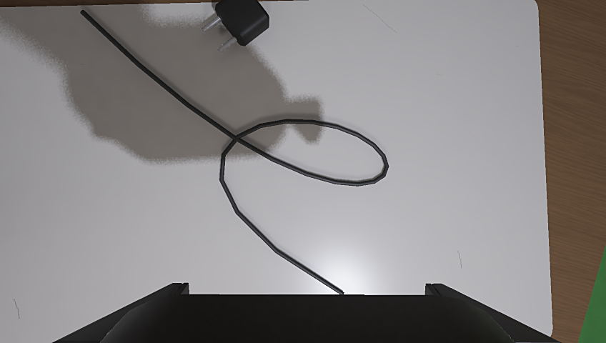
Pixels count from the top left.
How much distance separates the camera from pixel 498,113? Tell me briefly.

27.9 cm.

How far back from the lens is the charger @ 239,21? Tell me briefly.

23.4 cm or so.

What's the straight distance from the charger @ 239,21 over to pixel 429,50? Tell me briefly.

Somewhere around 16.0 cm.

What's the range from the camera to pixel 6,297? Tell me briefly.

Around 24.2 cm.

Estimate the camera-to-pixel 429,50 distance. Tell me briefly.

The camera is 27.0 cm from pixel 429,50.

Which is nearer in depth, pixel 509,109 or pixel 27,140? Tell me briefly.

Should be pixel 27,140.

